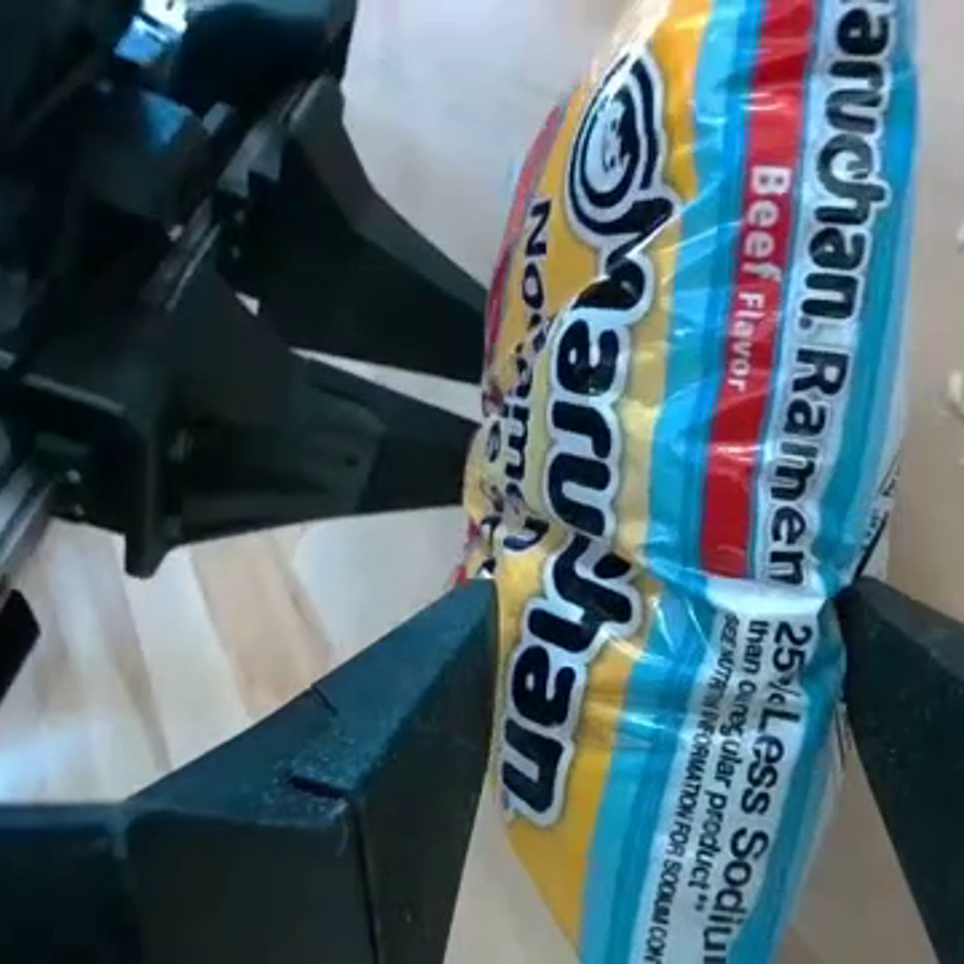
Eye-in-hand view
The hand-frame displacement from the fingertips to the Maruchan beef noodle packet is 2 millimeters left, 25 millimeters up and 5 millimeters back.
